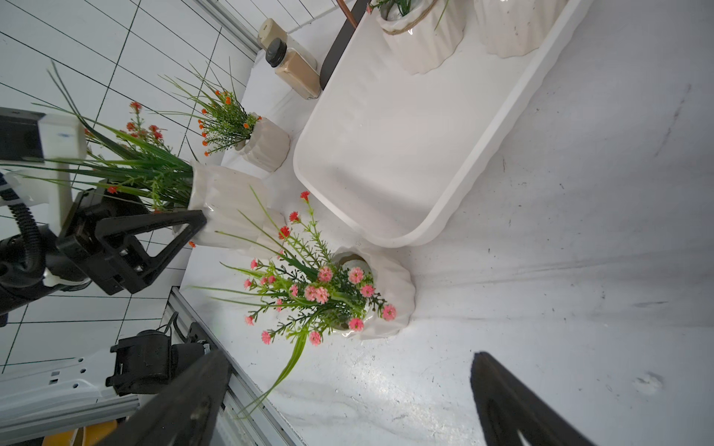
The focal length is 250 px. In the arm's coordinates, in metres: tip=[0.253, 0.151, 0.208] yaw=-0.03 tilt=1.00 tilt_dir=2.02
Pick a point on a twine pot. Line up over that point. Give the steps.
Twine pot: at (422, 44)
Where the gripper would land: (467, 344)
Offset right in the image ≈ 0.011 m (as if seen from straight overhead; perspective puts the point's pixel left of the landing spot)
Offset up in the image ≈ 0.319 m
Image right, in the arm's axes = (cos(yaw), sin(yaw)) = (cos(-0.03), sin(-0.03)) = (1.000, -0.030)
Image up, in the arm's axes = (-sin(yaw), cos(yaw)) = (0.030, 1.000)
Move = offset right × image right + offset up × image up = 0.011 × (1.000, -0.030) + 0.319 × (0.030, 1.000) = (0.021, 0.319) m
New position = tip + move = (0.253, 0.151) + (0.021, 0.319) = (0.274, 0.470) m
Distance to move = √(0.021² + 0.319²) = 0.320 m
Lined up to begin with (within 0.02 m)? 0.320 ≥ 0.02, so no
